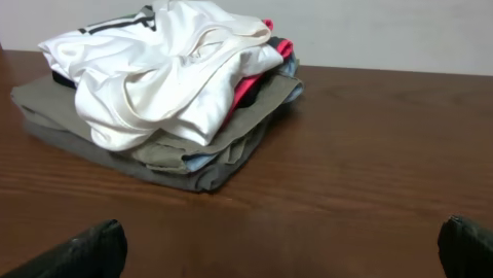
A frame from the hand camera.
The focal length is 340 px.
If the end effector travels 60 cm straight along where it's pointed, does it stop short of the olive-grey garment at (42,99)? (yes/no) No.
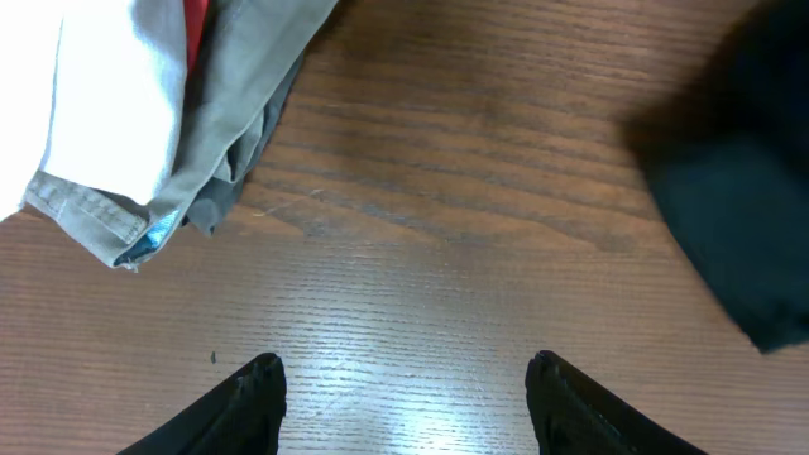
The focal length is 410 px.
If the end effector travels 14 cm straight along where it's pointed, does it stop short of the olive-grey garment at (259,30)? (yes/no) No.
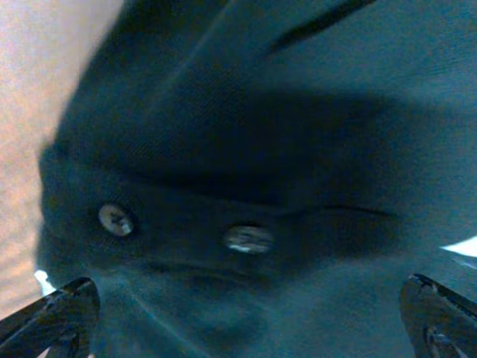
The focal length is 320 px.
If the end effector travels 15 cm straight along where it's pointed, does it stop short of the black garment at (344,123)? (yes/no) No.
